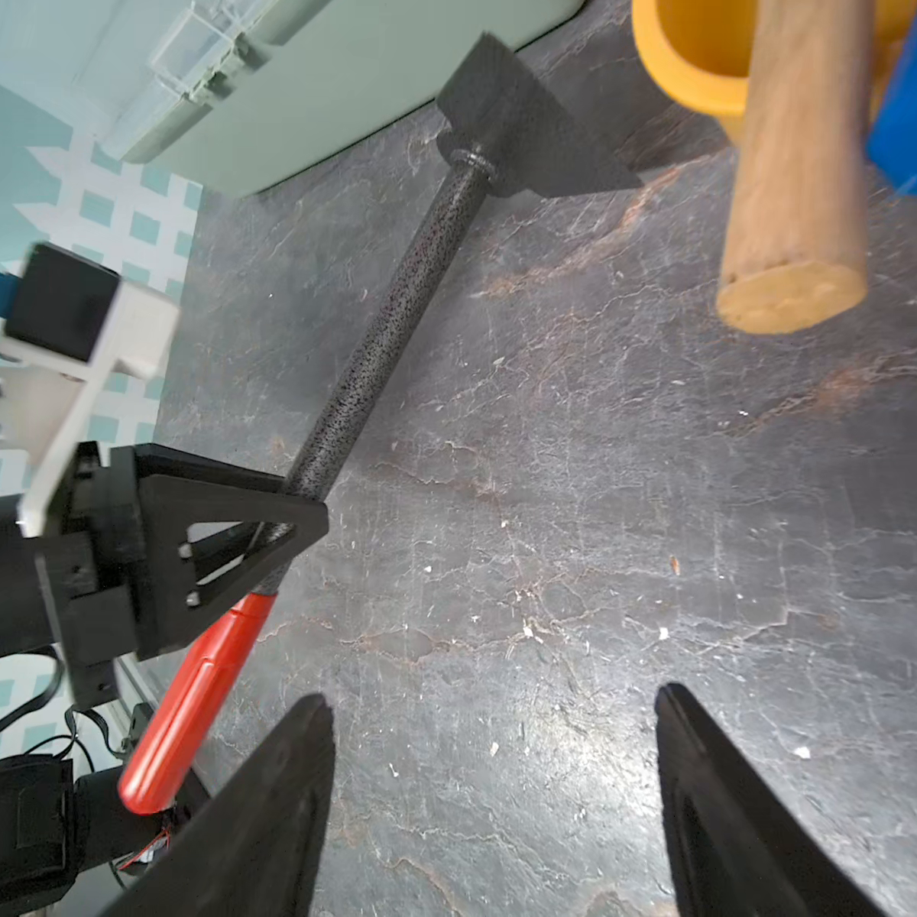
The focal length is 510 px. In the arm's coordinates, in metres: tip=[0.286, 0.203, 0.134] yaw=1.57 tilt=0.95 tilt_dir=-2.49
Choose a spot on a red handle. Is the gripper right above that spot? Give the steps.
Red handle: at (205, 689)
Where the gripper would land: (710, 660)
Error right in the picture ≈ -0.203 m
Error up in the picture ≈ -0.023 m
Picture right, in the arm's axes = (cos(yaw), sin(yaw)) = (cos(1.57), sin(1.57)) = (0.001, 1.000)
Picture up, in the arm's axes = (-sin(yaw), cos(yaw)) = (-1.000, 0.001)
Move = error right * picture right + error up * picture up = -0.203 * (0.001, 1.000) + (-0.023) * (-1.000, 0.001) = (0.023, -0.203) m
Goal = tip + move = (0.286, 0.203) + (0.023, -0.203) = (0.309, 0.000) m
Length of the move = sqrt(0.023^2 + (-0.203)^2) = 0.204 m
Lined up (within 0.02 m)? 0.204 >= 0.02, so no
